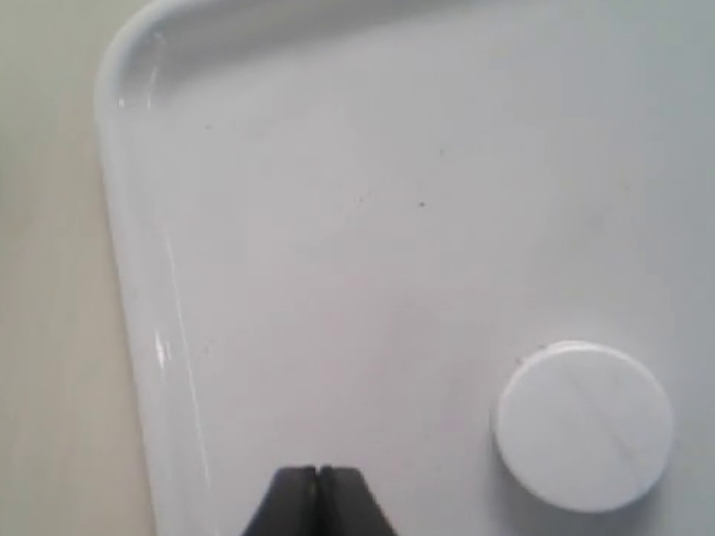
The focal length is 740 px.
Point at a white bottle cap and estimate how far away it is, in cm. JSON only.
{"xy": [583, 420], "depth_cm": 17.3}
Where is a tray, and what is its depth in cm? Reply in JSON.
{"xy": [377, 197], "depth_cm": 19.7}
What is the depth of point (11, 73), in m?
0.222
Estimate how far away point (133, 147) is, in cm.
20.9
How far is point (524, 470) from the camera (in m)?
0.175
